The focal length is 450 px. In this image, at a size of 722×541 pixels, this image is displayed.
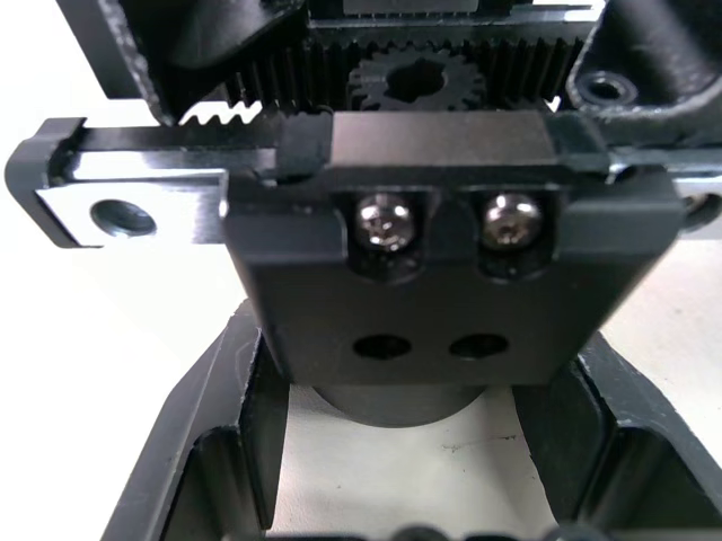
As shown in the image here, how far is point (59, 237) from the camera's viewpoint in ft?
0.171

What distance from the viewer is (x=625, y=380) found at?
0.203 ft

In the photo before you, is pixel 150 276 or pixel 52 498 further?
pixel 150 276

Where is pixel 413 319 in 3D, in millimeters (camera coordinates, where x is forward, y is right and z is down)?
(46, 6, 5)

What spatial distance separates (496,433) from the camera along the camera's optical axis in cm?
8.7

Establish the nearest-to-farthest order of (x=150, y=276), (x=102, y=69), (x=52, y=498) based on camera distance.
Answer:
(x=102, y=69), (x=52, y=498), (x=150, y=276)

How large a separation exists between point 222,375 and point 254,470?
0.045 feet

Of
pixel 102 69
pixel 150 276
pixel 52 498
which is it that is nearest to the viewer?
pixel 102 69

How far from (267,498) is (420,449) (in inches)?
1.30

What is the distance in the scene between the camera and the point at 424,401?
77mm

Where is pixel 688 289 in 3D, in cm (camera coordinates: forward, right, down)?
(10.5, 7.9, 0.5)

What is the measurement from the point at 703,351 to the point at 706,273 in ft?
0.073

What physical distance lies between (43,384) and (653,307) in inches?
5.48

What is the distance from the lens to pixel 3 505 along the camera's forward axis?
0.269ft

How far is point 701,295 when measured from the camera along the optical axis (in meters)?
0.104

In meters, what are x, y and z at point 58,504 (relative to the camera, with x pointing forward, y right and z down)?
(0.081, -0.057, 0.044)

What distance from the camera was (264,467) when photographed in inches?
2.55

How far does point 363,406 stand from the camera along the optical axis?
0.079 meters

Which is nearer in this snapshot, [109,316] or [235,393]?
[235,393]

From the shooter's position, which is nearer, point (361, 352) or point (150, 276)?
point (361, 352)

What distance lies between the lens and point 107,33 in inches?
1.65
